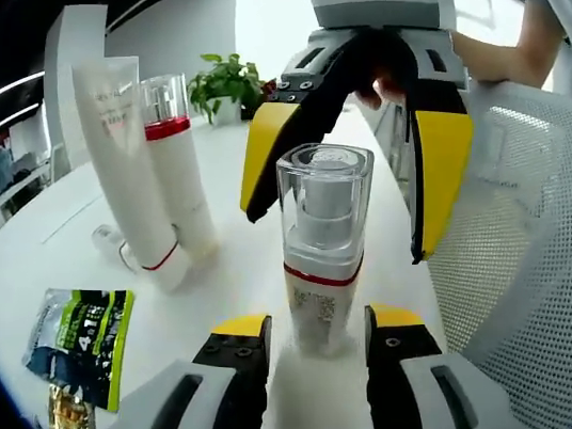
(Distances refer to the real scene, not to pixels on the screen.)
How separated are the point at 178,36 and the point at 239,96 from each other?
2238mm

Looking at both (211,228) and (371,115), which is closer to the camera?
(211,228)

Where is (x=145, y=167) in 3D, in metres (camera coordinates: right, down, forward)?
(-0.102, -0.033, 0.138)

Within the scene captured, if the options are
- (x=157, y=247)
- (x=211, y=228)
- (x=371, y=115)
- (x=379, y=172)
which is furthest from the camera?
(x=371, y=115)

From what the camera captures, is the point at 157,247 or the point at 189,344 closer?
the point at 189,344

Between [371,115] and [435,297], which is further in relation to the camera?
[371,115]

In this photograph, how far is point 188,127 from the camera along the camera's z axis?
165mm

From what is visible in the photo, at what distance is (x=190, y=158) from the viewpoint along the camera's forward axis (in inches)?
6.84

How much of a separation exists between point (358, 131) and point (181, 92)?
616 millimetres

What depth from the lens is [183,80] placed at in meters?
0.149

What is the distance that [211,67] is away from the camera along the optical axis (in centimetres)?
207.8

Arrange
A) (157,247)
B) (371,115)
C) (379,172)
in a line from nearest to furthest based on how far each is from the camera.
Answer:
(157,247) < (379,172) < (371,115)

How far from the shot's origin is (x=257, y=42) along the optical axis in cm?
189.1

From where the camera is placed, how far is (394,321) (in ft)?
0.266

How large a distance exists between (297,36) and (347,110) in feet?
4.699

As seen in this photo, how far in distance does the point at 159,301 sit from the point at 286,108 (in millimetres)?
180

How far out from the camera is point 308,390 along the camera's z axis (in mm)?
104

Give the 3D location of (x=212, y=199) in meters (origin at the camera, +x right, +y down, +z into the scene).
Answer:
(-0.107, -0.022, 0.316)

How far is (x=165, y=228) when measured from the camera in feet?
0.542

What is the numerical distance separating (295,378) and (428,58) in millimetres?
186

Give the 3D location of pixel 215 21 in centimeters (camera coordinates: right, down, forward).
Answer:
(-87.4, -215.1, 176.7)

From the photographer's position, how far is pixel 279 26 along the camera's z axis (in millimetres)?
1765

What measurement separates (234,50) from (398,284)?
2.660 metres
